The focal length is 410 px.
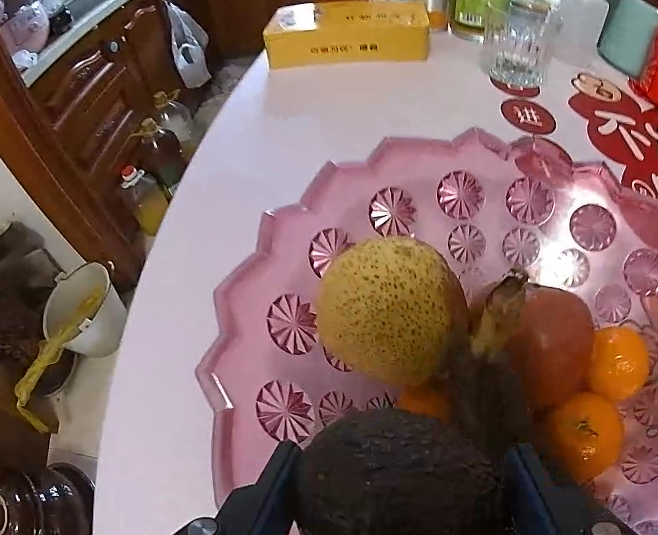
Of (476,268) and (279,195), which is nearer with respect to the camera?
(476,268)

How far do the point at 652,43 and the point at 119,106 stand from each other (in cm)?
141.0

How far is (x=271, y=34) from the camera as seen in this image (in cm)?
40.7

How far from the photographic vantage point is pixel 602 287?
205mm

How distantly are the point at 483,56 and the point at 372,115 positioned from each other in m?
0.16

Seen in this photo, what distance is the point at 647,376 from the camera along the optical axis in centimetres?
15.5

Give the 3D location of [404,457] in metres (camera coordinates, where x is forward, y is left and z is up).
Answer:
(0.086, -0.017, -0.044)

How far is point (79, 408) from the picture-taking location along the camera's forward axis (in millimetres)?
1030

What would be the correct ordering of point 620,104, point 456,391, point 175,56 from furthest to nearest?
point 175,56, point 620,104, point 456,391

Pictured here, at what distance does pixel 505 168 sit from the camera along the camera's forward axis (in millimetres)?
224

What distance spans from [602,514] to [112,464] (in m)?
0.25

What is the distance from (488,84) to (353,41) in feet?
0.51

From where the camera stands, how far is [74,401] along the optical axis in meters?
1.05

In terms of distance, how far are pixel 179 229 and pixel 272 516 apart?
0.26 meters

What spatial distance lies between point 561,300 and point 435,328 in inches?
2.79

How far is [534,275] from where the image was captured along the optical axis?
8.85 inches

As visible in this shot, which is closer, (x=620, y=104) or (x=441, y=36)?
(x=620, y=104)

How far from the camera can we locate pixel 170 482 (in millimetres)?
197

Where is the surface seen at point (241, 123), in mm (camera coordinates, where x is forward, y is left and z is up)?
(377, 88, 142)

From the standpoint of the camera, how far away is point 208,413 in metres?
0.22

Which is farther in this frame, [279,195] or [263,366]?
[279,195]

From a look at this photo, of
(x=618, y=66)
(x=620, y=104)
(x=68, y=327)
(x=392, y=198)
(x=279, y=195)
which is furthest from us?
(x=68, y=327)

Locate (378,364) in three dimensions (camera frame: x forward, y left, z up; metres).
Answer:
(0.151, -0.019, -0.037)
